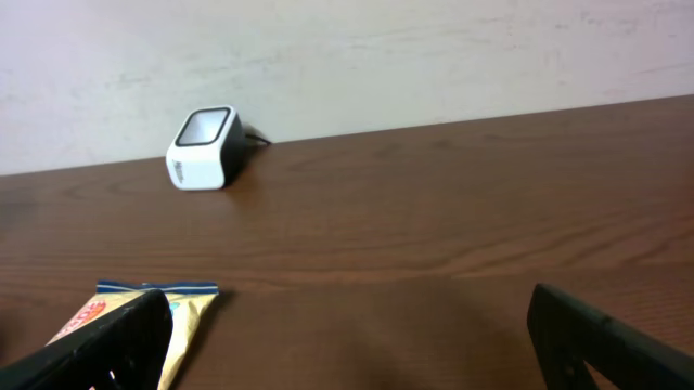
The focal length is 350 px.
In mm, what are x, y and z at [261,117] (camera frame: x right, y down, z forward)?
(-139, -128, 596)

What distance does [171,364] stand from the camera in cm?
25.6

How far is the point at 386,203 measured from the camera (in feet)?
1.373

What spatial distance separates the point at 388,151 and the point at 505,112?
212mm

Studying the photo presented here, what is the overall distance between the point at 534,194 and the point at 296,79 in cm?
38.0

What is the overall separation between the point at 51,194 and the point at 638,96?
96.2cm

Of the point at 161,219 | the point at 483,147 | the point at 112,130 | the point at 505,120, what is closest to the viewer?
the point at 161,219

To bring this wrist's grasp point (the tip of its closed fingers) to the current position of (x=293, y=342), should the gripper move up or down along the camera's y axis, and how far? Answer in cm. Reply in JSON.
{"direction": "down", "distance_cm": 8.3}

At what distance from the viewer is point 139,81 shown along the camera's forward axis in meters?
0.575

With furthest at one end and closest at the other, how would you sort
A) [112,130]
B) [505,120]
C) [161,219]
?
[112,130]
[505,120]
[161,219]

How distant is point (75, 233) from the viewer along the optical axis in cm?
46.2

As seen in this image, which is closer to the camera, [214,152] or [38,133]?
[214,152]

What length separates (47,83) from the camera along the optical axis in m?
0.586

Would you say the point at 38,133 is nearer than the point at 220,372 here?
No

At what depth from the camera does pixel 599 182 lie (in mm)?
391

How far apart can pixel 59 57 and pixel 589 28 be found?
81.5 cm

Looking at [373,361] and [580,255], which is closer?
[373,361]

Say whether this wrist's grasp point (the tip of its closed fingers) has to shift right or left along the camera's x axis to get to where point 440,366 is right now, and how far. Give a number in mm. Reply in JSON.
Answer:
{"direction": "right", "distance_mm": 67}

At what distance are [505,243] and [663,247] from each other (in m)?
0.126

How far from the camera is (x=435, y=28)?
50.9cm

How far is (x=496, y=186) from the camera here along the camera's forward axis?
0.414 m

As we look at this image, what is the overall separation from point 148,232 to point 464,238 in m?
0.376

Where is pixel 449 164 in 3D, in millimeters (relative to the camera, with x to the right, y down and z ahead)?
(142, -39, 474)

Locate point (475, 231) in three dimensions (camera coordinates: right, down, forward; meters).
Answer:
(0.132, 0.038, 0.353)

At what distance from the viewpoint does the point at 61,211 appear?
1.711ft

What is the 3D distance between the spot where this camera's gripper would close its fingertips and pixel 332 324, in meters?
0.203

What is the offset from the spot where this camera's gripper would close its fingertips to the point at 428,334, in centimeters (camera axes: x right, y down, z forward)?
(6.4, 7.2, 17.0)
